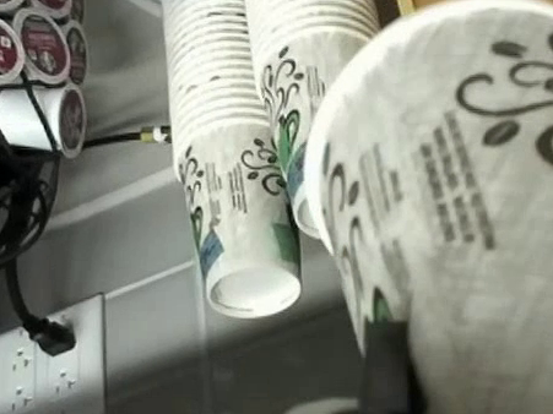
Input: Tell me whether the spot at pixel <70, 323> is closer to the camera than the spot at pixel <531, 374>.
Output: No.
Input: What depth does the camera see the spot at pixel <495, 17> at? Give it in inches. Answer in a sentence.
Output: Judging by eye, the spot at pixel <495, 17> is 7.9 inches from the camera.
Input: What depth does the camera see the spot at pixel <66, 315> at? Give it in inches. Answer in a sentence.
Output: Judging by eye, the spot at pixel <66, 315> is 34.2 inches from the camera.
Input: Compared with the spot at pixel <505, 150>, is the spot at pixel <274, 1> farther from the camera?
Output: Yes.
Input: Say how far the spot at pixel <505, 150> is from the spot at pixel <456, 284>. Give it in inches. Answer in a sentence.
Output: The segment joining the spot at pixel <505, 150> and the spot at pixel <456, 284> has a length of 1.3 inches.
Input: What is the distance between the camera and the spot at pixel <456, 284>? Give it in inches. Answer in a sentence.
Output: Judging by eye, the spot at pixel <456, 284> is 6.1 inches from the camera.
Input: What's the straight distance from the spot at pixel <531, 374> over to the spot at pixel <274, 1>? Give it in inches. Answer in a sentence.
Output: The distance of the spot at pixel <531, 374> from the spot at pixel <274, 1> is about 18.9 inches.
